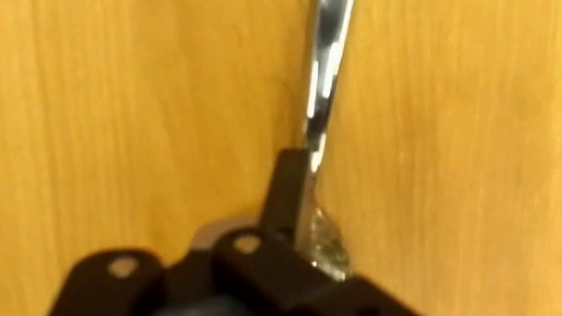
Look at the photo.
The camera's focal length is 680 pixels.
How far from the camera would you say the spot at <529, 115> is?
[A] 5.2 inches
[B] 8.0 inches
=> [B]
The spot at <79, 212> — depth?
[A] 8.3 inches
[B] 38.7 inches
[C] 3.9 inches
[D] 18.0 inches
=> [A]
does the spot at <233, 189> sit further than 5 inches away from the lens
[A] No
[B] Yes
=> [B]
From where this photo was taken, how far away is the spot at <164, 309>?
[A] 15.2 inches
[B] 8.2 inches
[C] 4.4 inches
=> [C]
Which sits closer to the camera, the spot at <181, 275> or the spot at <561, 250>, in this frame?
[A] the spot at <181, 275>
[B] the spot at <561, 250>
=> [A]
